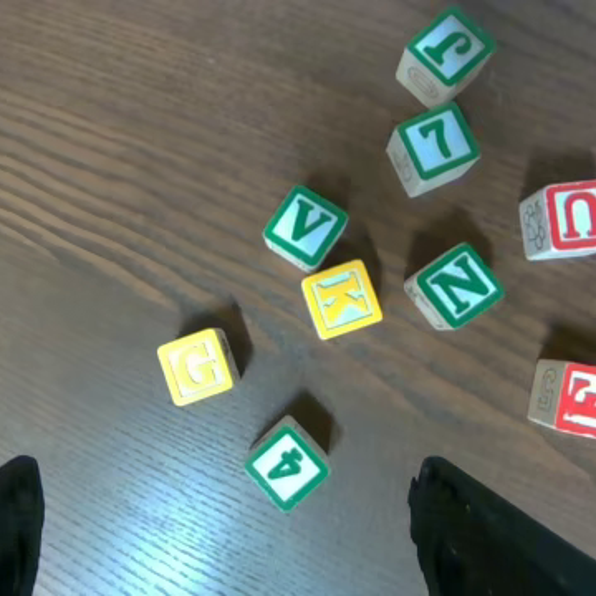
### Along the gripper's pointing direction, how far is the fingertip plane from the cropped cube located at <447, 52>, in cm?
roughly 20.5 cm

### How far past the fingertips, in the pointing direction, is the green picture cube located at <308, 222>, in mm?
roughly 173 mm

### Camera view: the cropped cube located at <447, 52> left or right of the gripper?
right

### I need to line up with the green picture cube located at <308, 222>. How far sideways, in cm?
4.1 cm to the right

